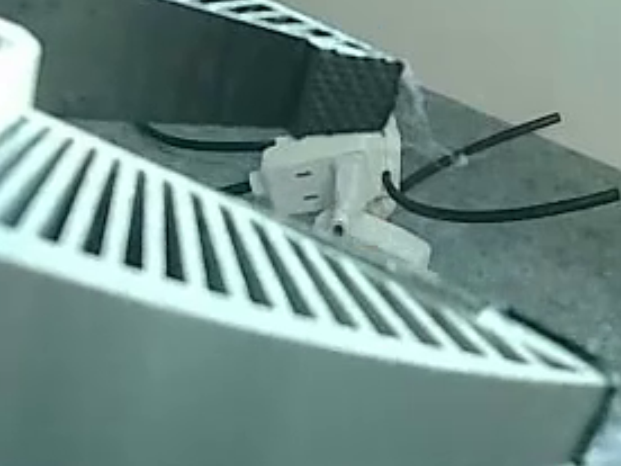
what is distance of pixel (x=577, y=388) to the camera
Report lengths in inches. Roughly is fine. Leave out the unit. 4
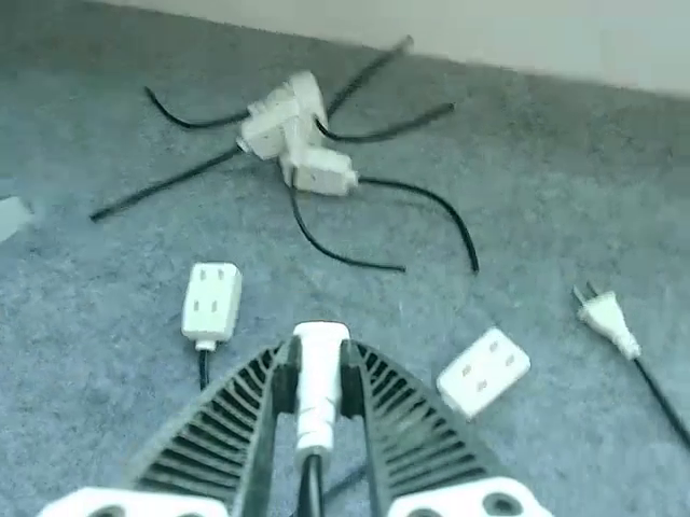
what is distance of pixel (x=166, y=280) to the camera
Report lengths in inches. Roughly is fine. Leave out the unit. 13
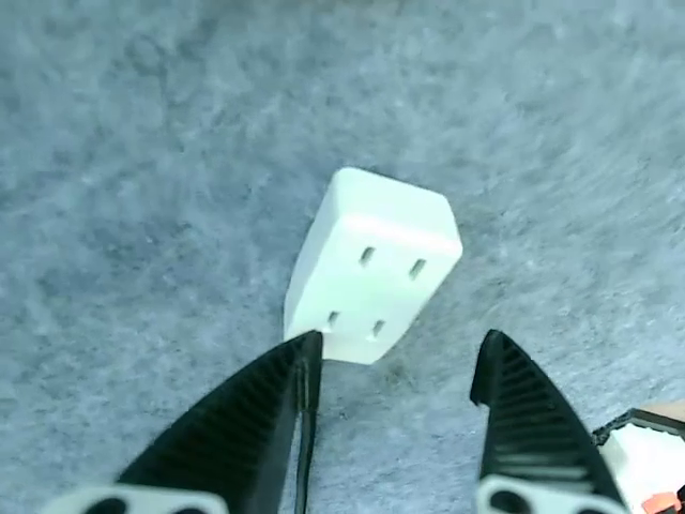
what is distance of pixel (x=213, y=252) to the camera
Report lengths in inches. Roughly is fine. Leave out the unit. 4
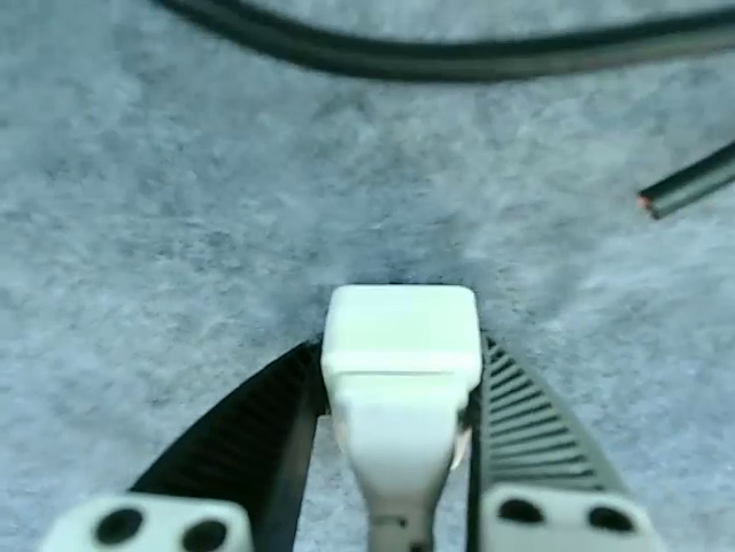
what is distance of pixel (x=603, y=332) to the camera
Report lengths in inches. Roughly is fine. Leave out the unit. 4
